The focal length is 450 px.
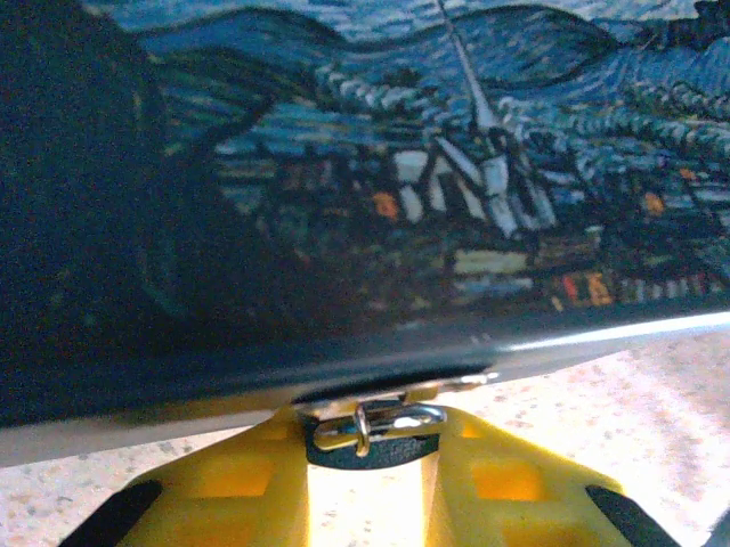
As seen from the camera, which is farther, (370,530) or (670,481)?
(670,481)

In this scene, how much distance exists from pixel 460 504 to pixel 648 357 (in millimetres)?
201

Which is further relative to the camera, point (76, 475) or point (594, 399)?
point (594, 399)

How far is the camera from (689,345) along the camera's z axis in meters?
0.229

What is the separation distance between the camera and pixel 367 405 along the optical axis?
7.1cm

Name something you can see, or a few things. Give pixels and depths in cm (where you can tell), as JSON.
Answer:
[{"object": "padlock", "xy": [382, 455], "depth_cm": 7.9}, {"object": "blue starry-night tin", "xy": [456, 194]}]

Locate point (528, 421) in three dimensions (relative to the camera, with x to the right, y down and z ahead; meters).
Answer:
(0.068, 0.062, 0.185)

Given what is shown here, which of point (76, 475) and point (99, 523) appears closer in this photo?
point (99, 523)

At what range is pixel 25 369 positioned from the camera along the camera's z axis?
0.049 meters

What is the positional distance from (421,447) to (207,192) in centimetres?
5.7

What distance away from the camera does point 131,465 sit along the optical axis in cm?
12.7

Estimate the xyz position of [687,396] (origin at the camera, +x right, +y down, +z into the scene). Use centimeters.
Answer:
(16.5, 6.3, 22.5)

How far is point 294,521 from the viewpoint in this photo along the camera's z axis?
0.213 ft

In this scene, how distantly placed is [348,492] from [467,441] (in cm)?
9.2

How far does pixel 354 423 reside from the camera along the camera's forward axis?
72 mm

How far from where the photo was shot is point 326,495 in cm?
14.9

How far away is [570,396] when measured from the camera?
19.4cm
